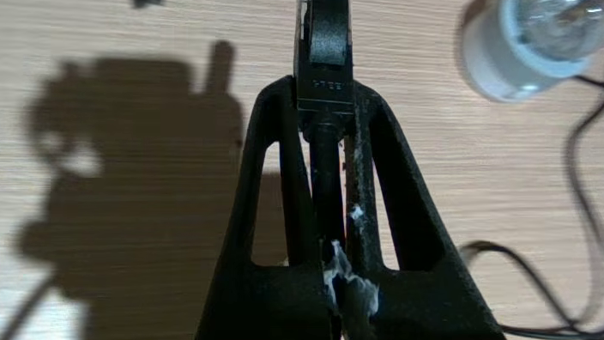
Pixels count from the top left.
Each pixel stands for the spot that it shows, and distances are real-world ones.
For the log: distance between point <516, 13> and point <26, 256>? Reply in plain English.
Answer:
Best guess: 28.7 cm.
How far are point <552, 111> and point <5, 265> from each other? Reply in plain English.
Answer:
Roughly 34.7 cm.
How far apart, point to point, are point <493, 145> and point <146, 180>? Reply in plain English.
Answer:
That's roughly 21.8 cm.
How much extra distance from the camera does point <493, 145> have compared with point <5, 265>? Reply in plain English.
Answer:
I'd say 10.1 cm.
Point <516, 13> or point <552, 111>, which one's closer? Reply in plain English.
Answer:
Point <516, 13> is the nearer one.
